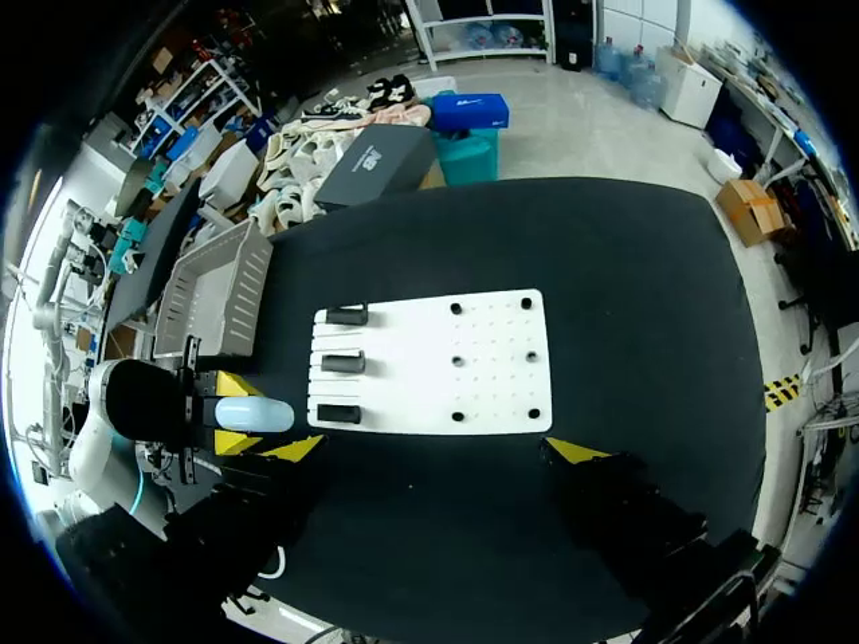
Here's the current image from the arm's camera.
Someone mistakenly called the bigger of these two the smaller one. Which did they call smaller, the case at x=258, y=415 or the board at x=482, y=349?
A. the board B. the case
A
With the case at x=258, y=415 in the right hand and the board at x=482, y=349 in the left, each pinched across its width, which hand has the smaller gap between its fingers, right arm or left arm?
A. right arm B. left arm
A
